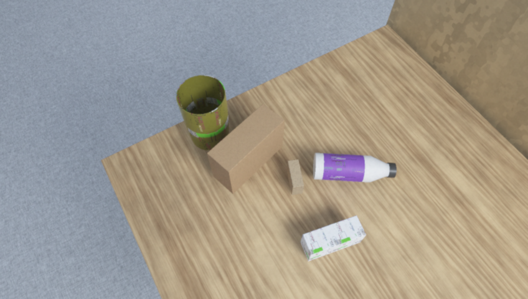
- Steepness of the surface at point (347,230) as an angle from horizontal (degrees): 0 deg
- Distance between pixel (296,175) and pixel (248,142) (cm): 11.5 cm
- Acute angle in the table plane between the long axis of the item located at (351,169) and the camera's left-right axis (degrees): 4 deg
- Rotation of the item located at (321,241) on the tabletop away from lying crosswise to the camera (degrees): 19 deg
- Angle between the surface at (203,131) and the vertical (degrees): 2 deg
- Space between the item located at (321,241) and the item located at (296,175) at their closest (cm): 8.8 cm
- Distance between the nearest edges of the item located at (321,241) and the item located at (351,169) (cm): 8.0 cm
